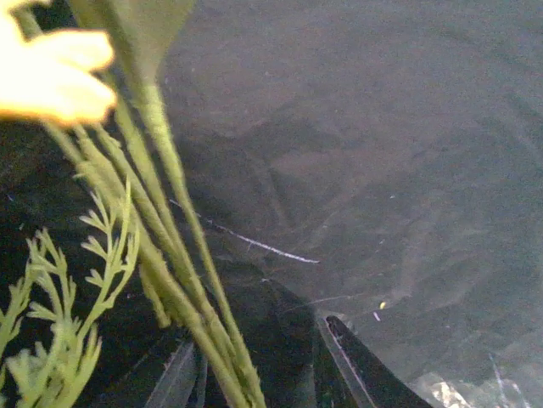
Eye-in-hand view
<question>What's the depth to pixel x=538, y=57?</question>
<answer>Estimated at 5.1 inches.</answer>
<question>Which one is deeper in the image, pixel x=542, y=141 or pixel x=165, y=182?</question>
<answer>It would be pixel x=542, y=141.</answer>
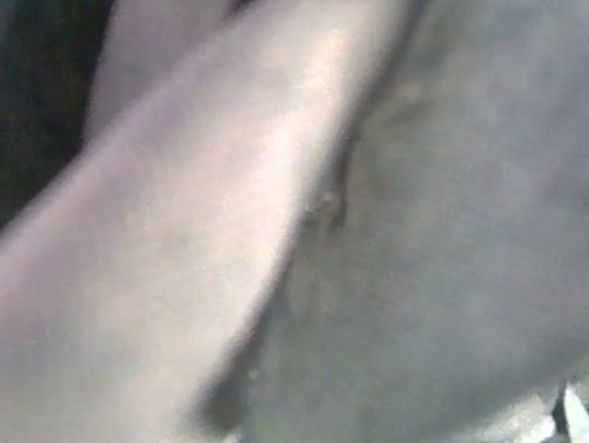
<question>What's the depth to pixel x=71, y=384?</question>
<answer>Estimated at 2.4 inches.</answer>
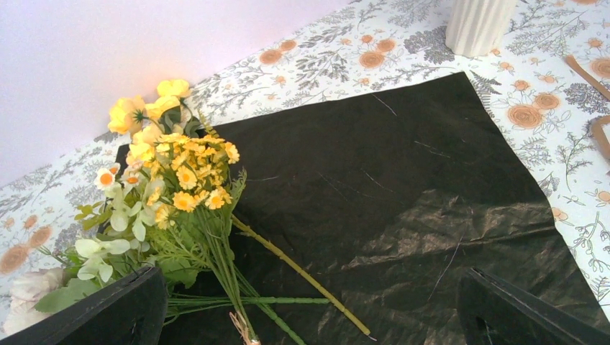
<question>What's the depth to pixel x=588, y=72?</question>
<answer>Estimated at 16.9 inches.</answer>
